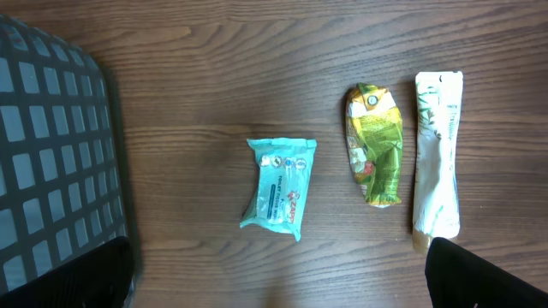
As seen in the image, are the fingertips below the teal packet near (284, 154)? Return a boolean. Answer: True
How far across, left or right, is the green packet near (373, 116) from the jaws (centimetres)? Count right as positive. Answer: 10.5
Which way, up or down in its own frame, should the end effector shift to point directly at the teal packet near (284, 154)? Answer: down
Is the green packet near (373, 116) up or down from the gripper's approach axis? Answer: down
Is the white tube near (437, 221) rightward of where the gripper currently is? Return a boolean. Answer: True
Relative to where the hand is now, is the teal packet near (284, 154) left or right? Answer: right
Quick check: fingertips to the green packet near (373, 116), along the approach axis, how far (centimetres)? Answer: 21.0
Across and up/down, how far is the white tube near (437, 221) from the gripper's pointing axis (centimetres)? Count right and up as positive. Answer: 18.2, -13.1
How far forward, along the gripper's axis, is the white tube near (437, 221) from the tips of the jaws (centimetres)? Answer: 17.5
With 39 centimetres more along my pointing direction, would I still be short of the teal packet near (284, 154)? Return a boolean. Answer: False
